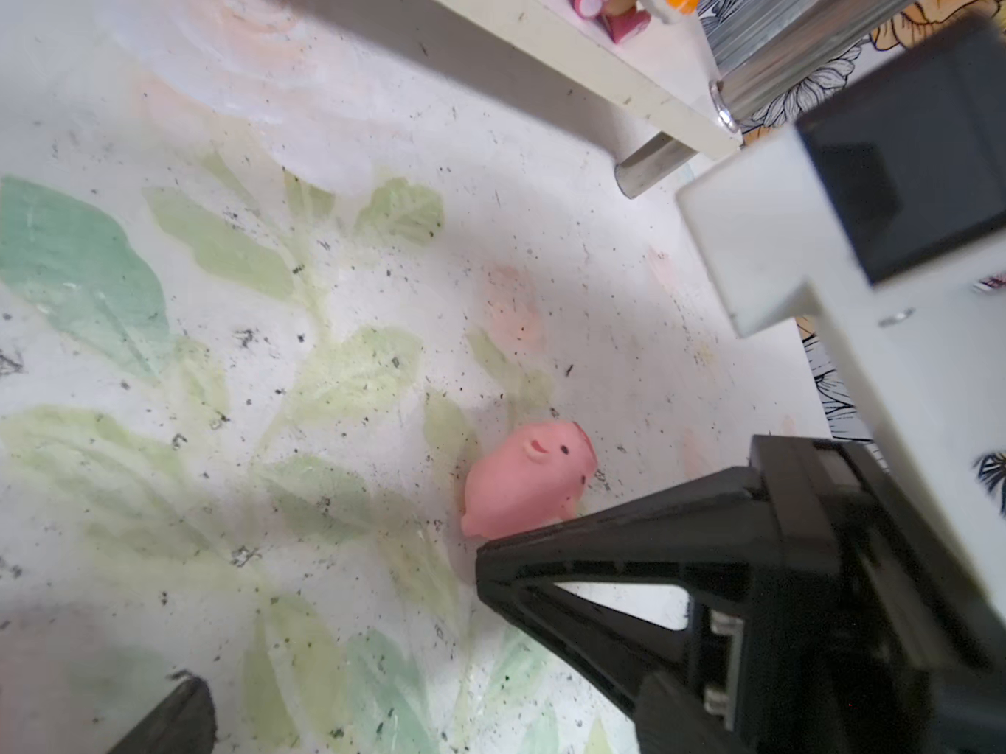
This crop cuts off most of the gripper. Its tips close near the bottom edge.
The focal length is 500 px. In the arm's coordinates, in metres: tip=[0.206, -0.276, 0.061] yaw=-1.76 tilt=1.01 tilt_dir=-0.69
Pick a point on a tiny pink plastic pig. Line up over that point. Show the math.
Tiny pink plastic pig: at (529, 480)
Where the gripper would land: (310, 692)
Offset right in the image ~ 0.055 m
Offset up in the image ~ 0.055 m
Image right, in the arm's axes = (cos(yaw), sin(yaw)) = (cos(-1.76), sin(-1.76)) = (-0.188, -0.982)
Image up, in the arm's axes = (-sin(yaw), cos(yaw)) = (0.982, -0.188)
Move = offset right * image right + offset up * image up = 0.055 * (-0.188, -0.982) + 0.055 * (0.982, -0.188) = (0.044, -0.064) m
Target = tip + move = (0.206, -0.276) + (0.044, -0.064) = (0.250, -0.340) m
Length of the move = sqrt(0.044**2 + (-0.064)**2) = 0.078 m
Lined up already (within 0.02 m)? 0.078 >= 0.02, so no
